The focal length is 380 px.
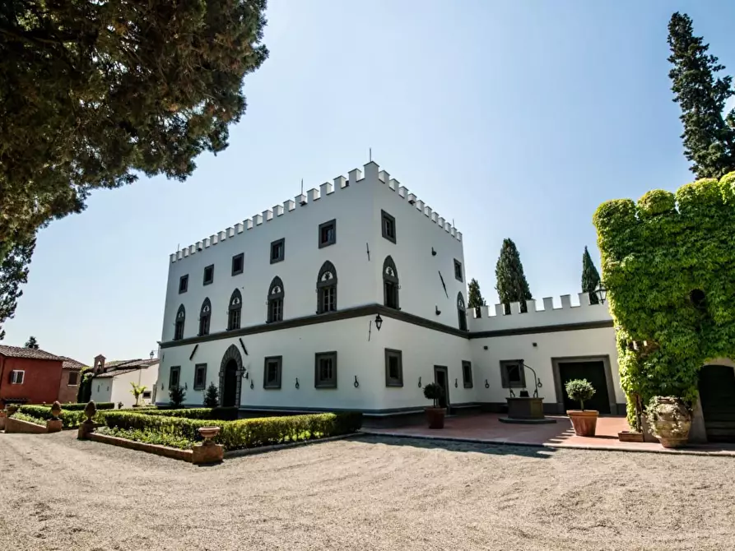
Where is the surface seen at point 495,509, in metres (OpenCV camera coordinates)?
(1.69, 3.09, 5.05)

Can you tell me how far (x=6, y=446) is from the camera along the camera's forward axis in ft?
37.5

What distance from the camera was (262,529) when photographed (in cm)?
443

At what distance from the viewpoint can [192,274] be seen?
78.1 feet

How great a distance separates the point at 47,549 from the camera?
12.9 ft

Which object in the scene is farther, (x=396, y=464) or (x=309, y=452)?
(x=309, y=452)

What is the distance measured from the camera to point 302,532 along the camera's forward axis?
4.34 m

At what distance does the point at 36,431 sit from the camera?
14992 millimetres

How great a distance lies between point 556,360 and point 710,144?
11.2 m

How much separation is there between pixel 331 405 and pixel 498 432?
20.4 ft

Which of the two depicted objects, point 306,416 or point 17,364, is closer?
point 306,416

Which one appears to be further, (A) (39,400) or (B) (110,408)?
(A) (39,400)

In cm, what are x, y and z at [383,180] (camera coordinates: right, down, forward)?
(72, -413, 1662)

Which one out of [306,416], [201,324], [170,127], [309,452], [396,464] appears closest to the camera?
[170,127]

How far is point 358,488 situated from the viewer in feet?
20.4

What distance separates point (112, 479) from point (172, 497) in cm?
211

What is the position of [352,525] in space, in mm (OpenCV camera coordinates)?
(-176, 2970, 4531)

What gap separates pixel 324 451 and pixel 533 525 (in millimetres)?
6205

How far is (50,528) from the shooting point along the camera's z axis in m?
4.51

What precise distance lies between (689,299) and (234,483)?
37.5ft

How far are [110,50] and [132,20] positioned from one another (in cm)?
47

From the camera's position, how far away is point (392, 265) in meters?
16.1

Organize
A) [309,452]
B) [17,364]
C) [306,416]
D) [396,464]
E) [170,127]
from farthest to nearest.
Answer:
[17,364] → [306,416] → [309,452] → [396,464] → [170,127]
